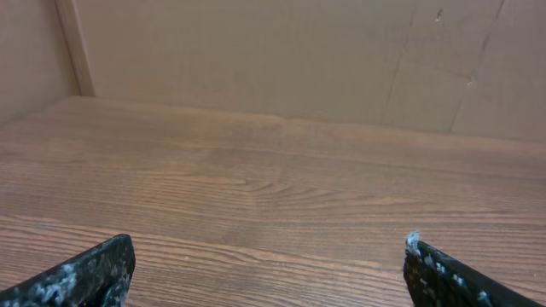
Q1. What is the distance between the camera and pixel (393,49)?
A1. 53.3 centimeters

Q2. Ranking pixel (330,26) and pixel (63,184) by distance from the camera, which comes out farther?
A2. pixel (330,26)

Q3. Estimate how far from the lens pixel (328,155) is.
A3. 48.3 centimeters

Q4. Is pixel (449,229) nearer to the point the photo was taken from than pixel (331,104)? (Y/N)
A4. Y

